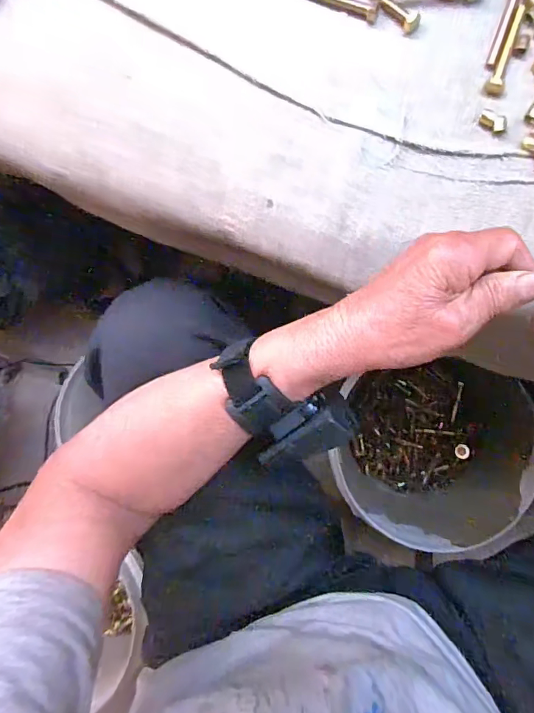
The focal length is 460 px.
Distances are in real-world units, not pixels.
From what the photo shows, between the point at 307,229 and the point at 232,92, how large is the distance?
11.9cm

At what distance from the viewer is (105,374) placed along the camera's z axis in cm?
38.1

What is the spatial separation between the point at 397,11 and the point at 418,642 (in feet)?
1.598

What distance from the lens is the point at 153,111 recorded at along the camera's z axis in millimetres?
334

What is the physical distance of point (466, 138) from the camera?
0.300 metres

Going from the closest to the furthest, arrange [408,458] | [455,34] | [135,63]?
[455,34] → [135,63] → [408,458]

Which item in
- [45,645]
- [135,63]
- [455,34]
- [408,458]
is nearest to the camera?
[45,645]

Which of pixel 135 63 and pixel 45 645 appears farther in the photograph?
pixel 135 63

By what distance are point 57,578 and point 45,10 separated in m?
0.403

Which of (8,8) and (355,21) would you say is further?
(8,8)

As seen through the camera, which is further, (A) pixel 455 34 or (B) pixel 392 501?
(B) pixel 392 501

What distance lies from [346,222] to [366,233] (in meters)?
0.017

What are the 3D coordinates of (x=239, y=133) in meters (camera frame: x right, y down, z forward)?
(-0.018, -0.168, 0.327)

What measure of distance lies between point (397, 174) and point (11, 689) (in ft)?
1.154

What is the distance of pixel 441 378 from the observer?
72.5 centimetres

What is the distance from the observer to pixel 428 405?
740mm

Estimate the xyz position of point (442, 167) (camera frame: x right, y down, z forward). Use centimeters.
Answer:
(13.0, -13.9, 30.5)

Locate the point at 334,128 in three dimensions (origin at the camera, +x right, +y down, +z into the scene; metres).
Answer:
(0.052, -0.170, 0.315)

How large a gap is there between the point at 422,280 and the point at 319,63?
20.0cm

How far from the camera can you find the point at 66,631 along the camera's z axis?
25.5 centimetres

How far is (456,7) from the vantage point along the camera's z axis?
294 millimetres

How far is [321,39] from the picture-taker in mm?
316

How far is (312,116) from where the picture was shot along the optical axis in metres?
0.317
